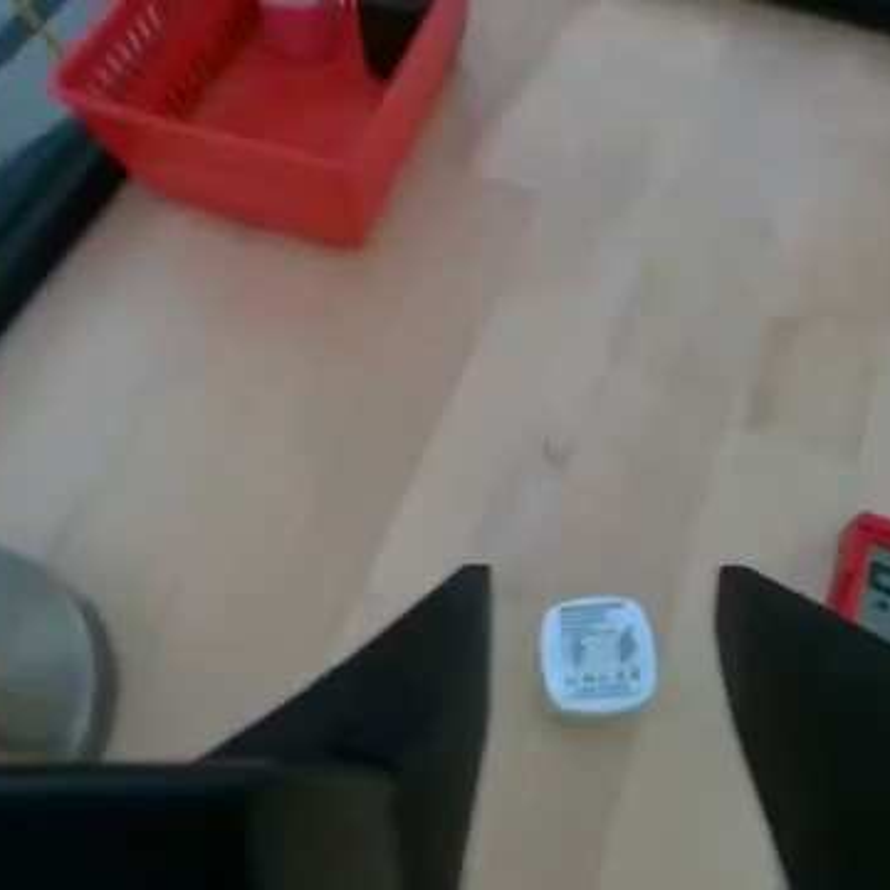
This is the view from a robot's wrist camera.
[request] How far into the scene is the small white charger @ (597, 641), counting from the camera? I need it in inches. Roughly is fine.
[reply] 8 inches.
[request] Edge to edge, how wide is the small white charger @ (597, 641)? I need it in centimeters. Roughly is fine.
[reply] 3 centimeters.
